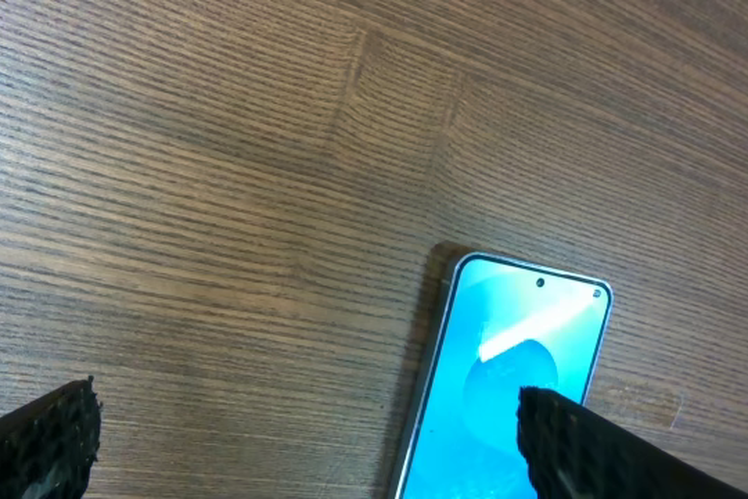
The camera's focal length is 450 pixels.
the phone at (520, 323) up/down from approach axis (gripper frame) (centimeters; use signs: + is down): 2.1
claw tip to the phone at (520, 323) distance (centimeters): 9.7
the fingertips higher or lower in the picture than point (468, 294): lower
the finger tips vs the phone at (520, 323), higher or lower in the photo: lower
